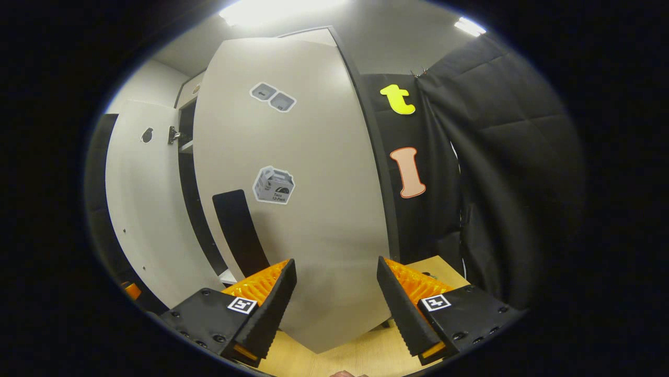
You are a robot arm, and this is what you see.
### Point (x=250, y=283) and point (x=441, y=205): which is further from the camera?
point (x=441, y=205)

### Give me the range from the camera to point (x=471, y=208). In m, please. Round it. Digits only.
0.72

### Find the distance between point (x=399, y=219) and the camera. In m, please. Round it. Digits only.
0.84

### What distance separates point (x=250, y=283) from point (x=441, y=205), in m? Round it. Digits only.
1.01

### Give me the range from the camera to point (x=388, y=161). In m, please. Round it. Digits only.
0.82

